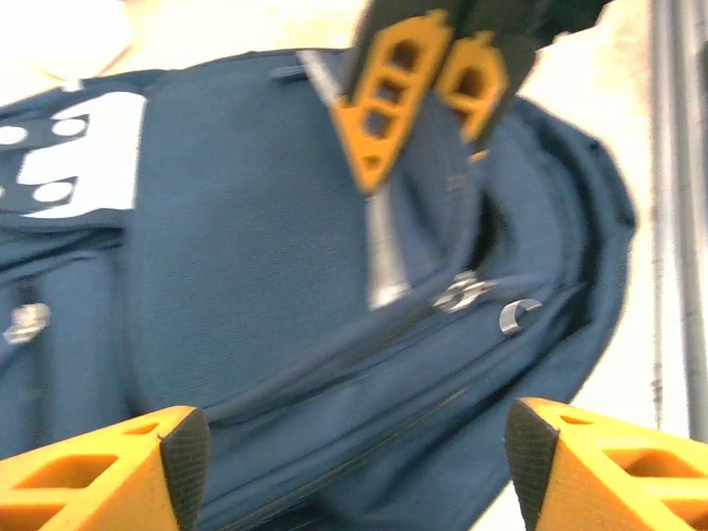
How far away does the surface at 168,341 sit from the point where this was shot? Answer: 16.4 cm.
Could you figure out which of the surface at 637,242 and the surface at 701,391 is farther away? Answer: The surface at 637,242.
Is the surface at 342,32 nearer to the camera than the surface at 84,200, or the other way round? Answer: The surface at 84,200.
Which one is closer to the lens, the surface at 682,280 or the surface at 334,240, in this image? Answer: The surface at 334,240.
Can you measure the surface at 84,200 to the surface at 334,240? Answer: 13.1 cm.
